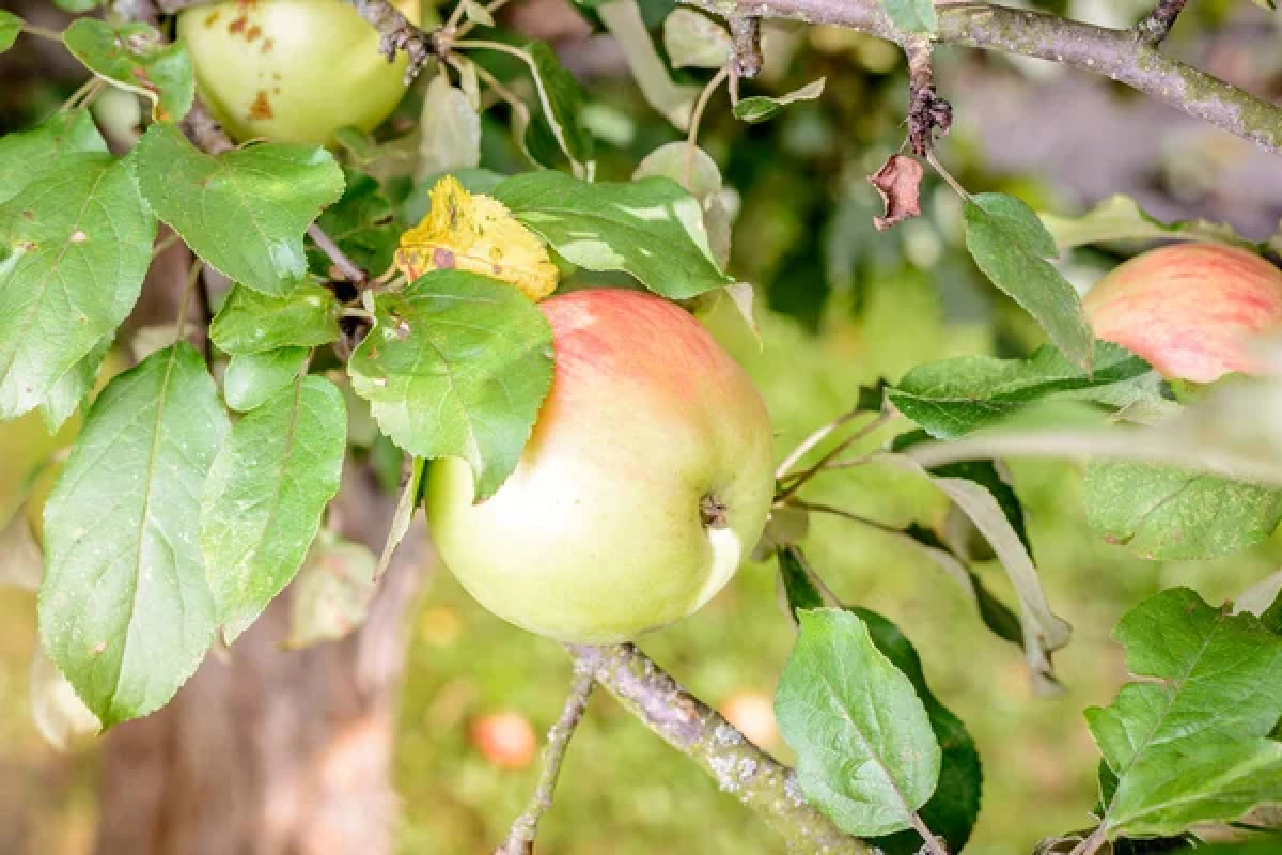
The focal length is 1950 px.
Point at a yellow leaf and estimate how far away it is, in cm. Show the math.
Position in the image: (475, 242)
Edges: (419, 223), (556, 270)
Span in the image = √((556 - 419)² + (270 - 223)²) = 145 px
Actual span ≈ 3.2 cm
Depth = focal length · actual span / span in the image = 1950 · 3.2 / 145 = 43.0 cm
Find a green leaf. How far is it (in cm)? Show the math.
Position in the image: (135, 539)
Edges: (105, 723), (161, 351)
Span in the image = √((161 - 105)² + (723 - 351)²) = 376 px
Actual span ≈ 8.4 cm
Depth = focal length · actual span / span in the image = 1950 · 8.4 / 376 = 43.6 cm
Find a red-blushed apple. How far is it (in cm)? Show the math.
Position in the image: (616, 477)
Edges: (518, 623), (710, 336)
Span in the image = √((710 - 518)² + (623 - 336)²) = 345 px
Actual span ≈ 7.3 cm
Depth = focal length · actual span / span in the image = 1950 · 7.3 / 345 = 41.3 cm
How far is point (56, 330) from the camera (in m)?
0.41
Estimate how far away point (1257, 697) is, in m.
0.40
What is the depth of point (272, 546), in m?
0.40
